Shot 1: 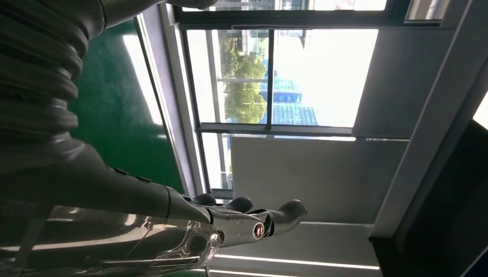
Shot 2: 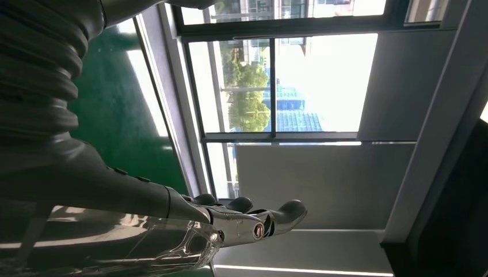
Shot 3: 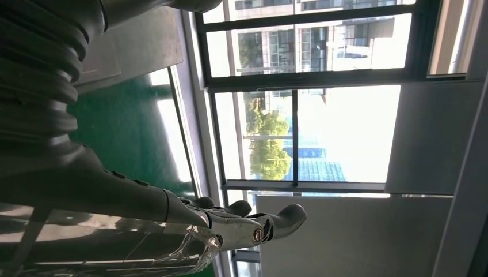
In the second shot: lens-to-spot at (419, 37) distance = 143 centimeters
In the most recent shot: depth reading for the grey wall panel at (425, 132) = 151 centimeters
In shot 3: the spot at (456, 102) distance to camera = 142 centimeters
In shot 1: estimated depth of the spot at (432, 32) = 141 centimeters
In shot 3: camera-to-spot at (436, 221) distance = 159 centimeters
